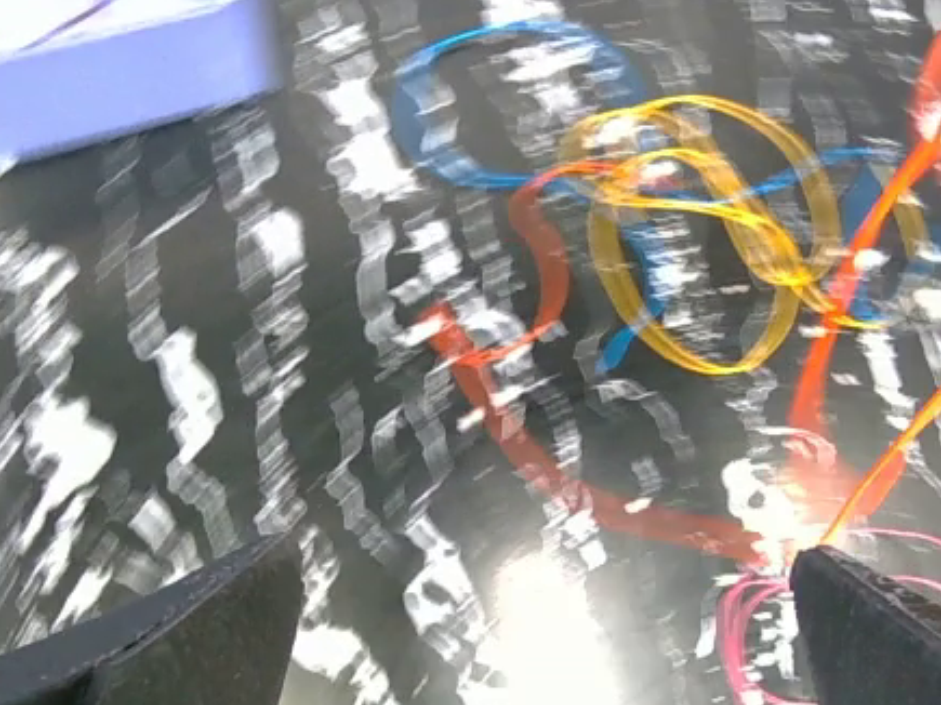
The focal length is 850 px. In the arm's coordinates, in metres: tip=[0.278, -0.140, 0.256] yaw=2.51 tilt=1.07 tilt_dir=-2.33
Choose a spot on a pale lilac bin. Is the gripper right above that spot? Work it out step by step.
Pale lilac bin: at (115, 76)
Spot straight below the gripper: (434, 594)
Gap right in the picture ≈ -0.143 m
Gap up in the picture ≈ 0.208 m
Picture right, in the arm's axes = (cos(yaw), sin(yaw)) = (cos(2.51), sin(2.51)) = (-0.807, 0.590)
Picture up, in the arm's axes = (-sin(yaw), cos(yaw)) = (-0.590, -0.807)
Move = gap right · picture right + gap up · picture up = -0.143 · (-0.807, 0.590) + 0.208 · (-0.590, -0.807) = (-0.007, -0.252) m
Target = tip + move = (0.278, -0.140) + (-0.007, -0.252) = (0.271, -0.392) m
Length of the move = √((-0.007)² + (-0.252)²) = 0.252 m
Lined up (within 0.02 m)? 0.252 ≥ 0.02, so no
